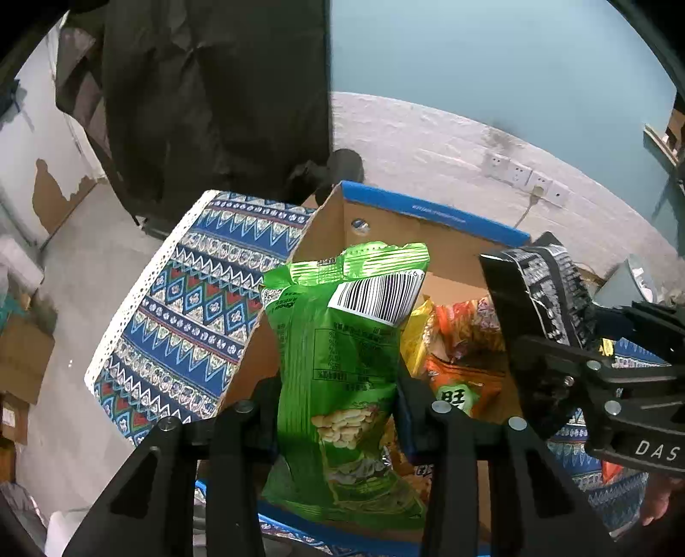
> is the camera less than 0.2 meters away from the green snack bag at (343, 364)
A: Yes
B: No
A
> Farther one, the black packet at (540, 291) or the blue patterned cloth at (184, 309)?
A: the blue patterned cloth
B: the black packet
A
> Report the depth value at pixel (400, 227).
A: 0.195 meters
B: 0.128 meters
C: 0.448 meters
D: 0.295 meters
D
